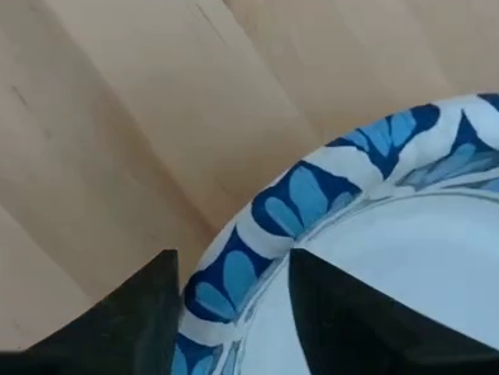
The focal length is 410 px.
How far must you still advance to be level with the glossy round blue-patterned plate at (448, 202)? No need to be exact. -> 3 cm.
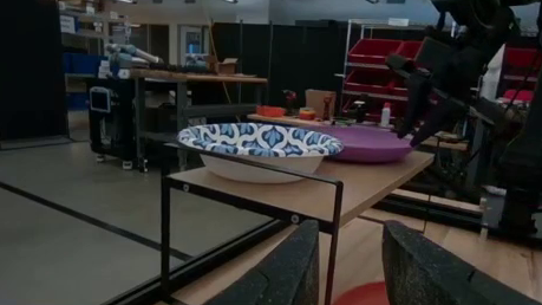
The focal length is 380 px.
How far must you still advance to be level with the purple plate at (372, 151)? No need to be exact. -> 39 cm.
